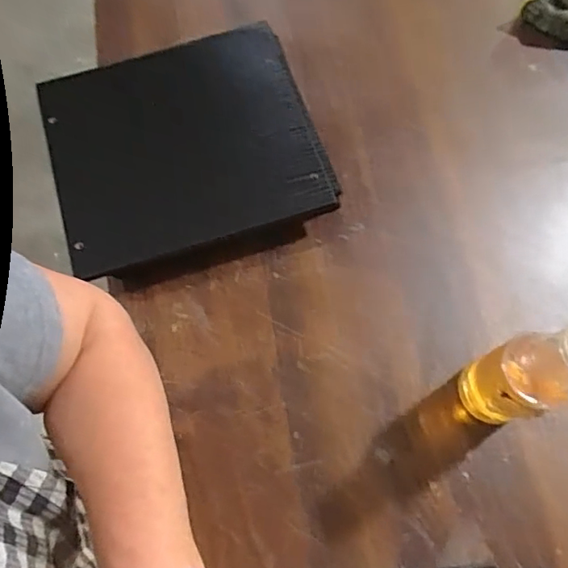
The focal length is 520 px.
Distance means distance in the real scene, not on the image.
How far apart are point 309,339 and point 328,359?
0.028 meters

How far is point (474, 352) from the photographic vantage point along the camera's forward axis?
1.759 ft

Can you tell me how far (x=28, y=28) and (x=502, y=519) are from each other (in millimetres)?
1894

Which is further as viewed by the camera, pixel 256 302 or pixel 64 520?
pixel 256 302

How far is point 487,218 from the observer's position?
590 mm

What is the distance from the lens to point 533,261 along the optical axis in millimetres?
574

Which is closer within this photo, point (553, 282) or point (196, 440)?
point (196, 440)

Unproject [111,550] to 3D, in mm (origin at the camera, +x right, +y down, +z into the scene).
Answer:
(-94, 145, 285)

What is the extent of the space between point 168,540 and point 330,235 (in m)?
0.365

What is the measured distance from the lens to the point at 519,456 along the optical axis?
0.491m

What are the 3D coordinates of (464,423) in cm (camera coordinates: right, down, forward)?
(17.4, 13.5, 50.6)

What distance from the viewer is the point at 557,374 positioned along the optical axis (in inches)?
15.50

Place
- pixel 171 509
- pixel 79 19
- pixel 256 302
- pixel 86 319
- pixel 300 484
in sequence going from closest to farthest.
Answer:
pixel 171 509
pixel 86 319
pixel 300 484
pixel 256 302
pixel 79 19

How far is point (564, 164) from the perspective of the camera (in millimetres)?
604

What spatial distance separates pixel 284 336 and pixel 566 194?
365 mm

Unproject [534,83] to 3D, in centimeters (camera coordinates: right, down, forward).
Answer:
(30.4, -24.3, 63.6)

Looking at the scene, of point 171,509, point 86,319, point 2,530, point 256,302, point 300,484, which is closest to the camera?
point 2,530

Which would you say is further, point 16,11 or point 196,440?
point 16,11

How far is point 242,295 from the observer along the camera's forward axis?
0.555 m

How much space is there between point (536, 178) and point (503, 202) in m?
0.050

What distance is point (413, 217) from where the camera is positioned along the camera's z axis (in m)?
0.577

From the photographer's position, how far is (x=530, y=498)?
1.577 feet

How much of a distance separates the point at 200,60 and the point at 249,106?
8.9 cm
